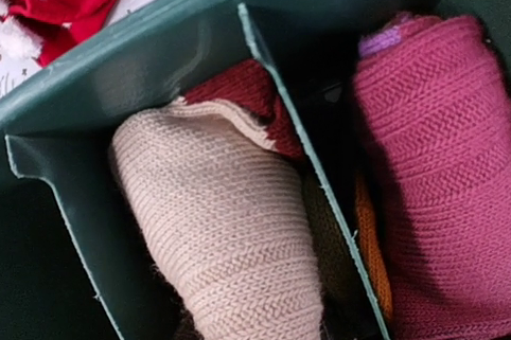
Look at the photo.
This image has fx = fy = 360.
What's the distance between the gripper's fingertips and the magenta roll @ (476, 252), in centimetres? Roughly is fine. 6 centimetres
